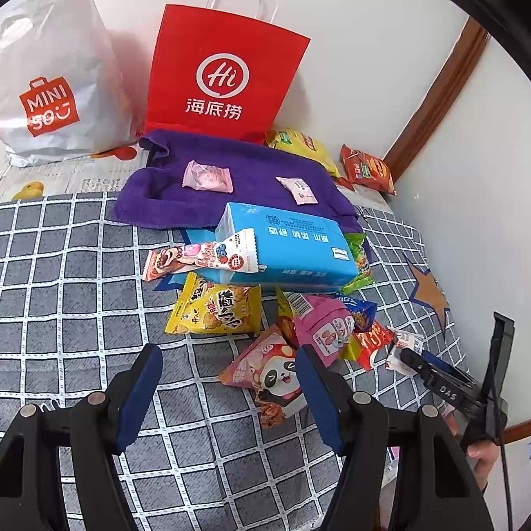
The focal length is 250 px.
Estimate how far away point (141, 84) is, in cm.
33.3
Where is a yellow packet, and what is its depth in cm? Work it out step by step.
Position in the image: (207, 306)
Edge pixels: (213, 283), (213, 333)
Apparent size = 333 - 283 = 50 px
Physical size ≈ 4.5 cm
Distance from the camera = focal length · physical size / apparent size = 250 · 4.5 / 50 = 22.5 cm
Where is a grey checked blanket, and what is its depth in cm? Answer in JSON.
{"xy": [43, 306], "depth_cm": 20.1}
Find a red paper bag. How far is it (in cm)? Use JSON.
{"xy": [223, 70], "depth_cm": 28.7}
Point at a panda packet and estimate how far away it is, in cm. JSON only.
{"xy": [266, 369], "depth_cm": 18.9}
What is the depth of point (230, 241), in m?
0.22
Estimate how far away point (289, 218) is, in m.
0.27
